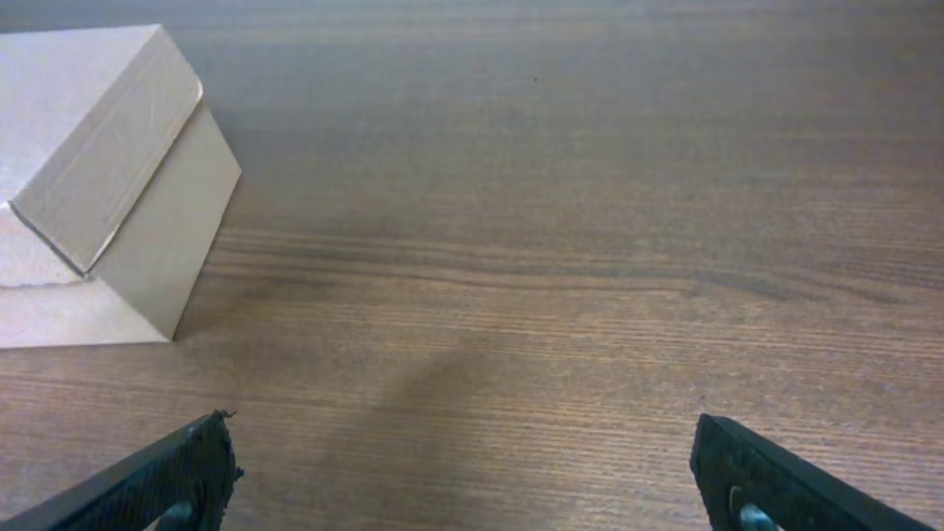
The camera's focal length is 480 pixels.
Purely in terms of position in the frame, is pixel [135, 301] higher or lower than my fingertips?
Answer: higher
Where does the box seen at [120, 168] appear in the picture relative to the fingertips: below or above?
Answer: above
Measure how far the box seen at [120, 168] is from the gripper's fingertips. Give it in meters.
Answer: 0.212
